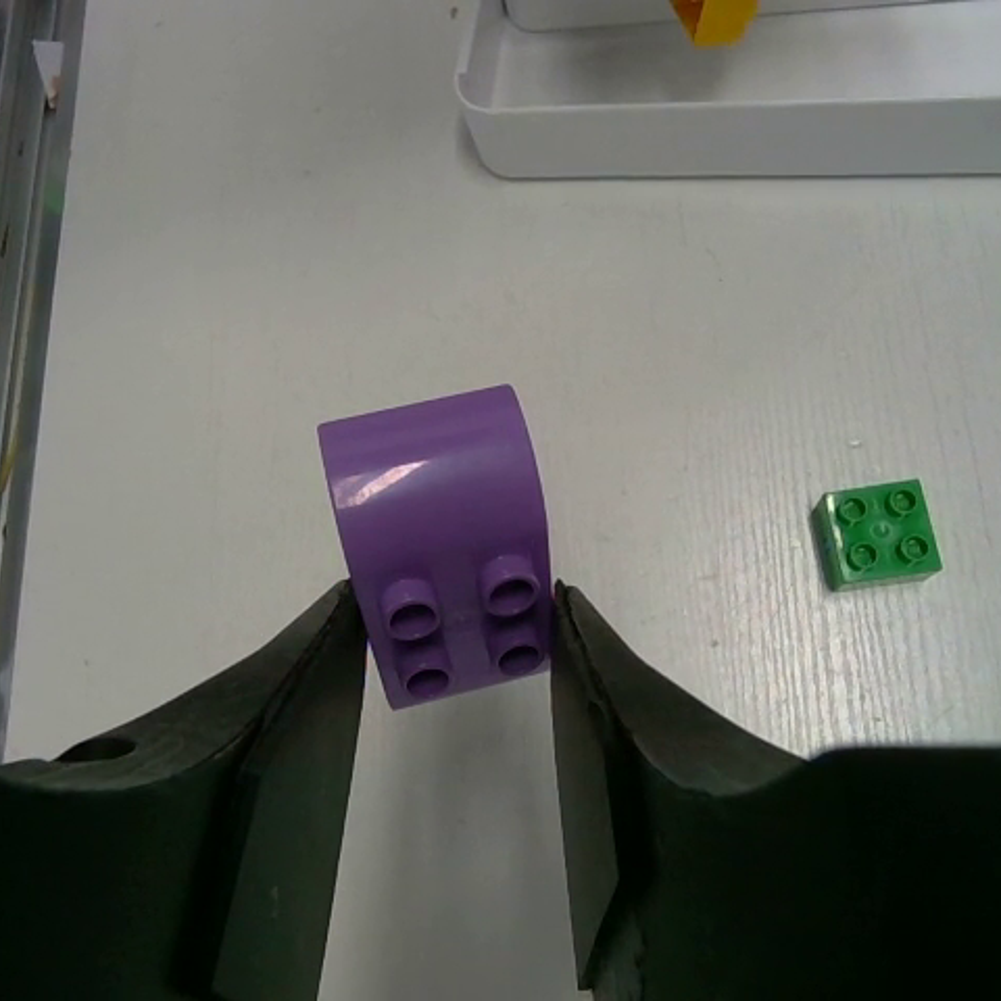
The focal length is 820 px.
If the arm adds an item to the right end of the row formed by the small purple studded plastic brick at (432, 480) and the small green brick at (876, 536), which one does it go next to, the small green brick at (876, 536) or the small purple studded plastic brick at (432, 480)?
A. the small green brick B. the small purple studded plastic brick
-> A
If this shot were displayed mirrored, like a selfie preview, is the small green brick at (876, 536) on the left or right of the small purple studded plastic brick at (432, 480)?
A. right B. left
-> B
